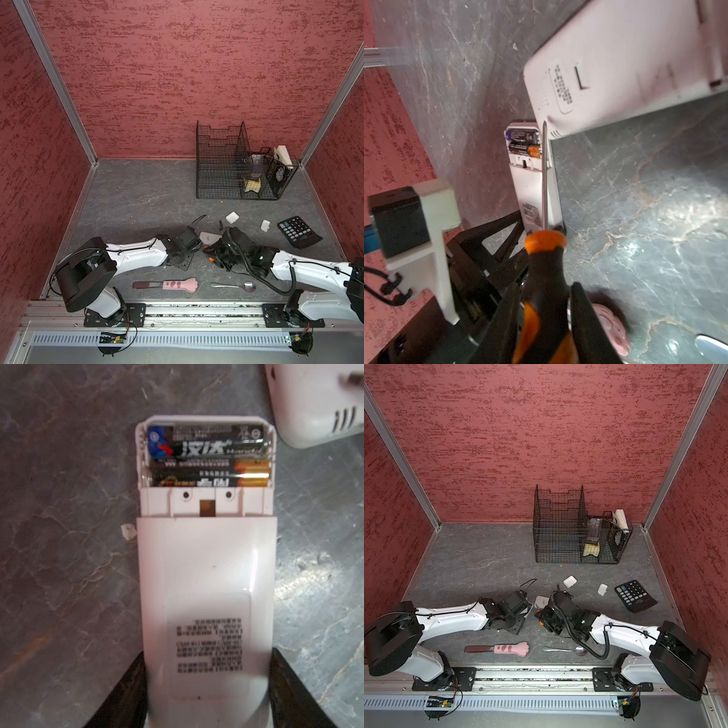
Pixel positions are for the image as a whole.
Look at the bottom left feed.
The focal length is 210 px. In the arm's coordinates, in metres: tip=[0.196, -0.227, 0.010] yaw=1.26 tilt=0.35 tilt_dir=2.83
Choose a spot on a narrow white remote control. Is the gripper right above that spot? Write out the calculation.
Narrow white remote control: at (207, 569)
Where the gripper would land: (205, 662)
Offset right in the image ≈ 0.000 m
Offset up in the image ≈ 0.044 m
Image right, in the arm's axes = (cos(yaw), sin(yaw)) = (cos(1.26), sin(1.26)) = (0.306, 0.952)
Image up, in the arm's axes = (-sin(yaw), cos(yaw)) = (-0.952, 0.306)
Move = offset right × image right + offset up × image up = 0.000 × (0.306, 0.952) + 0.044 × (-0.952, 0.306) = (-0.042, 0.013) m
Target = tip + move = (0.196, -0.227) + (-0.042, 0.013) = (0.154, -0.214) m
Length of the move = √((-0.042)² + 0.013²) = 0.044 m
Lined up (within 0.02 m)? 0.044 ≥ 0.02, so no
